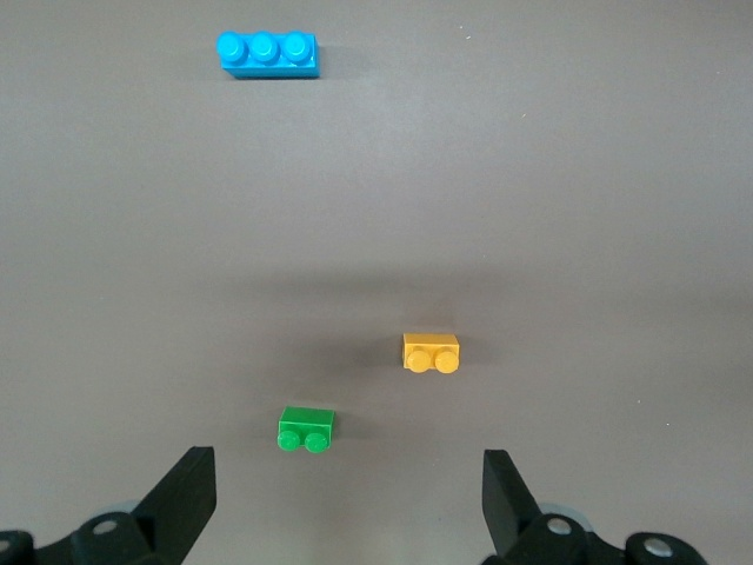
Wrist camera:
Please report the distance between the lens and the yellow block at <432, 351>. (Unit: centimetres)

52.0

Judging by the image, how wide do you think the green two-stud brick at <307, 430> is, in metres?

0.066

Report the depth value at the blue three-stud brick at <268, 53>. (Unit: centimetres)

44.4

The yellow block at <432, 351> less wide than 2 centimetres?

no

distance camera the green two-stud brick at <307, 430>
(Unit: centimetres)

54.1

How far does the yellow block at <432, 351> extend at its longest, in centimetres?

6.4

